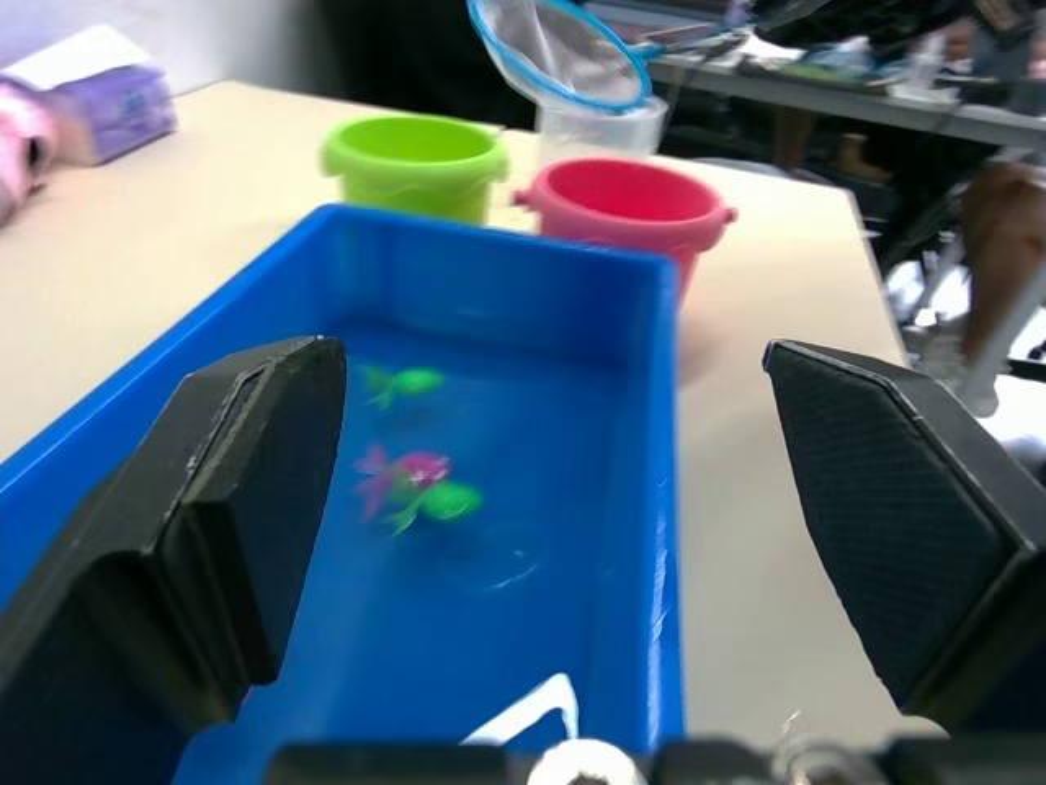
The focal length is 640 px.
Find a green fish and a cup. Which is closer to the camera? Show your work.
Green fish: at (412, 383), depth ≈ 31.1 cm
Cup: at (630, 139), depth ≈ 41.1 cm
Depths: 31.1 < 41.1
Closer: green fish
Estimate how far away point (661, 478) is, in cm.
18.1
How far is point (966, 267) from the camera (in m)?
1.222
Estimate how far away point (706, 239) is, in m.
0.340
